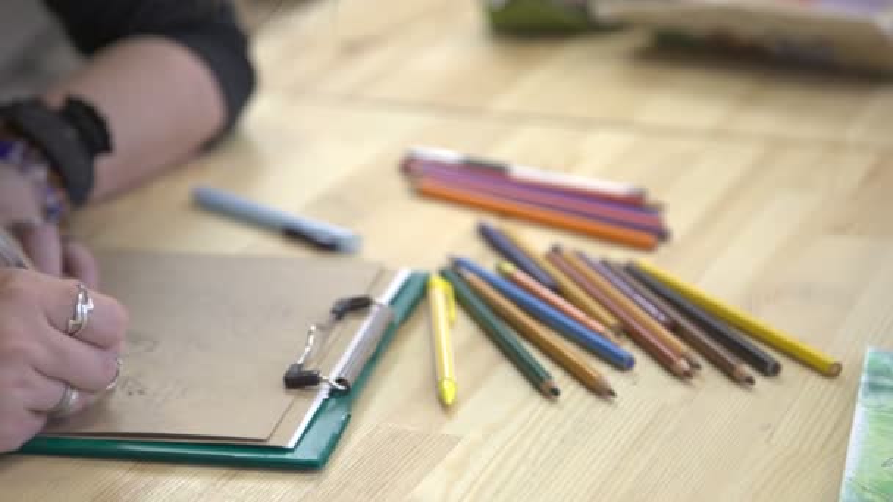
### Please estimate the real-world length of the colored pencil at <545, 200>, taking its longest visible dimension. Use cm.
Approx. 18.0 cm.

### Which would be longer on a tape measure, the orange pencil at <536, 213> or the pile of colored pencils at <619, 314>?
The pile of colored pencils.

